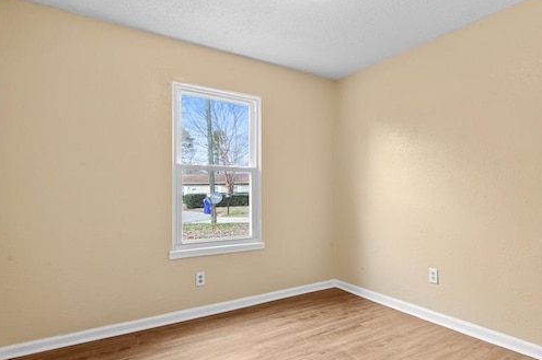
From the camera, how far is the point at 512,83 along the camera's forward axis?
236 centimetres

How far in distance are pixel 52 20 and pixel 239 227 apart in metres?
2.31

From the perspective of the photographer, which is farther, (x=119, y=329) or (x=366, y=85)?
(x=366, y=85)

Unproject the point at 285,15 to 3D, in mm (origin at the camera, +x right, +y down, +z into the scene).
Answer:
(117, -1294, 2595)

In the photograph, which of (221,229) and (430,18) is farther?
(221,229)

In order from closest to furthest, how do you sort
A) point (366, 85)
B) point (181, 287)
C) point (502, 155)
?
point (502, 155), point (181, 287), point (366, 85)

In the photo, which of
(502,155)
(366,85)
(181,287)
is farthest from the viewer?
(366,85)

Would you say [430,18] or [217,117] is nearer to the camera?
[430,18]

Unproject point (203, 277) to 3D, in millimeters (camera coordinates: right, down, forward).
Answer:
(-622, 901, 3133)

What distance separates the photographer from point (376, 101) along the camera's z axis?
3521 millimetres

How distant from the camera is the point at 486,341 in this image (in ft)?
8.07

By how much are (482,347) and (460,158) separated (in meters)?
1.45

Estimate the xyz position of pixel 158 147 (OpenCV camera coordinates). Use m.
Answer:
(-0.98, -0.29, 2.95)

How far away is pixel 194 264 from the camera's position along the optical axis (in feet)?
10.2

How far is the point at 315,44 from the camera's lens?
10.2 feet

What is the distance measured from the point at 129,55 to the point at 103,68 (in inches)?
9.6

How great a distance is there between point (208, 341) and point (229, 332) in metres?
0.22

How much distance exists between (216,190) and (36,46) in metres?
1.79

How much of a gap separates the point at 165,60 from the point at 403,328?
3090 millimetres

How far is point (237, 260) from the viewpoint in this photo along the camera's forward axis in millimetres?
3340

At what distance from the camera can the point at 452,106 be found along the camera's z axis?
277 cm

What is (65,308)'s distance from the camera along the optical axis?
2.56 metres

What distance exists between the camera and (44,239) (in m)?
2.51
